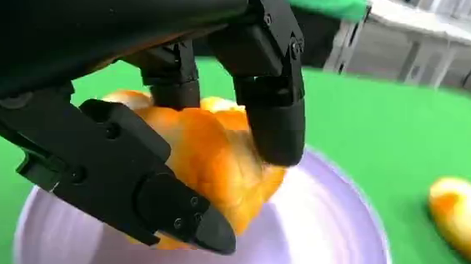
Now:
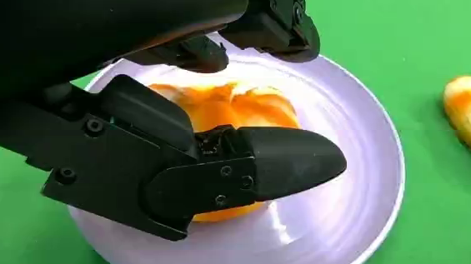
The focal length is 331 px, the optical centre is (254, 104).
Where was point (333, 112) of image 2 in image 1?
[321, 204]
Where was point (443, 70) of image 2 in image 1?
[427, 176]
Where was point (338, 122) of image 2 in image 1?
[325, 213]
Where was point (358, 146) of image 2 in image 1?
[345, 239]
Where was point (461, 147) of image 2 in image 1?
[450, 253]
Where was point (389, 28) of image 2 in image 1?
[374, 133]
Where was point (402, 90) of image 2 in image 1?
[388, 190]
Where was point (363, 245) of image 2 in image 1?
out of view
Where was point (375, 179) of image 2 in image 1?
out of view
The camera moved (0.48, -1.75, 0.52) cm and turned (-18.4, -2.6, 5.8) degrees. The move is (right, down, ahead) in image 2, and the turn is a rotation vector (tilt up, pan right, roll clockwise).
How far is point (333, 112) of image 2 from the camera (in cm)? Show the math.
Match in image 1: (321, 204)
Lens distortion: small
Without the rotation = (321, 204) rotated by (18.4, 2.6, -5.8) degrees = (338, 88)
Parallax in y = 88 − 112 = -24 px
Pixels from centre = 88 − 104 = -16 px
Depth = (focal length × move down − pixels from centre × move ahead) / parallax = (331 × (-1.75) − (-16) × 0.52) / (-24) = (-579.25 − (-8.32)) / (-24) = -570.93 / (-24) = 23.8 cm
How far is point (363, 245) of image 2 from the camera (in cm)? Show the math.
Match in image 1: out of view, so can't triangulate
Estimated depth ≈ 15.6 cm
